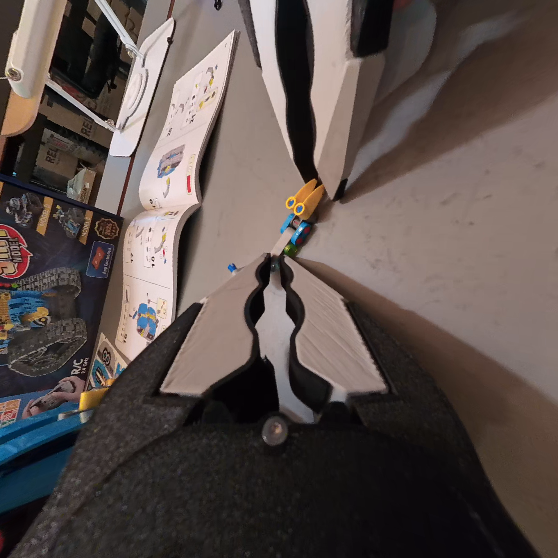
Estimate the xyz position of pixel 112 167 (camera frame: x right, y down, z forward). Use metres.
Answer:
(-0.324, -0.218, 0.456)

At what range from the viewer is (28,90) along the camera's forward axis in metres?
0.28

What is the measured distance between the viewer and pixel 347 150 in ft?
0.35

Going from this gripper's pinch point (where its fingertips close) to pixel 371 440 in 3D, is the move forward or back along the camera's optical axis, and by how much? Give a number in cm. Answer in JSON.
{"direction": "back", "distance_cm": 10.3}

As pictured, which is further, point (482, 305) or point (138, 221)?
point (138, 221)

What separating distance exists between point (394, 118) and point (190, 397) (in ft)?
0.52

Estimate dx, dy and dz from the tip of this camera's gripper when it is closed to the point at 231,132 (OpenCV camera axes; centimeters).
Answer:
(-4.5, -12.3, 6.8)

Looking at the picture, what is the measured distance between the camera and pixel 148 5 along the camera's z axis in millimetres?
484

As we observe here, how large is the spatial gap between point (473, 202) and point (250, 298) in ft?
0.34

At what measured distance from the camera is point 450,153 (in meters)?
0.11

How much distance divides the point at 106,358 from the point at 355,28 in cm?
40.1

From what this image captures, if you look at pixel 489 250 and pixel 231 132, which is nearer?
pixel 489 250

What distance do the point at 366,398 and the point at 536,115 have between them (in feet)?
0.41

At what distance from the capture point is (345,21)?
0.07m

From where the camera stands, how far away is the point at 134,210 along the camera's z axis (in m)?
0.34

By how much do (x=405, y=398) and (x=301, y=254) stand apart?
0.10m

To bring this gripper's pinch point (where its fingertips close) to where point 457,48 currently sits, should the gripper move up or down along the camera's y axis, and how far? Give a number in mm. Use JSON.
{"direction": "up", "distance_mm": 96}

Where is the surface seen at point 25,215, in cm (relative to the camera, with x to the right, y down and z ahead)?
(-30.4, -7.7, 28.1)

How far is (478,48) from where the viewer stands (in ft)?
0.35

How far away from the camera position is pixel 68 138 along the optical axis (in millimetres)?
1429

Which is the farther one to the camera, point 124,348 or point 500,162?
point 124,348

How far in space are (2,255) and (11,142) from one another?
1611 mm

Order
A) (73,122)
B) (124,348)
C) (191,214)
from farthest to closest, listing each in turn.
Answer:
(73,122)
(124,348)
(191,214)

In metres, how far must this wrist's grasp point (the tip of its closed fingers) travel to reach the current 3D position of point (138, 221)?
0.23

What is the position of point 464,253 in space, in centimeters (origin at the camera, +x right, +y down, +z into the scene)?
(7.8, -1.1, 9.8)

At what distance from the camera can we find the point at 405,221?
11.4cm

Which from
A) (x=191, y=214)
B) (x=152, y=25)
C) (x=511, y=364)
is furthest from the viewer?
(x=152, y=25)
